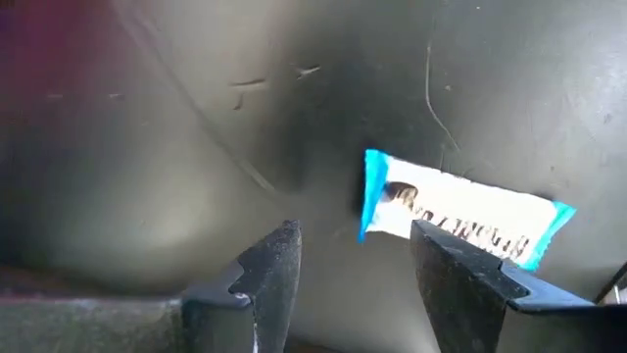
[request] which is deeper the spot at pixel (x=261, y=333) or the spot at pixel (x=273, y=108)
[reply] the spot at pixel (x=273, y=108)
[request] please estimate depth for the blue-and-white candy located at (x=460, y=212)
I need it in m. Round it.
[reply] 0.14 m
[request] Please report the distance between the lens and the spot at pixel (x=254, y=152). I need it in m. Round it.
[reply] 0.13 m
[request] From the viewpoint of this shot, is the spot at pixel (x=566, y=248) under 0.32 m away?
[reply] yes
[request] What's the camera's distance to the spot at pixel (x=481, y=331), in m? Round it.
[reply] 0.06 m
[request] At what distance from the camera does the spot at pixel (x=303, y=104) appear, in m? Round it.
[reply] 0.12 m
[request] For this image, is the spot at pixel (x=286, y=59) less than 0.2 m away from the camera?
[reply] yes
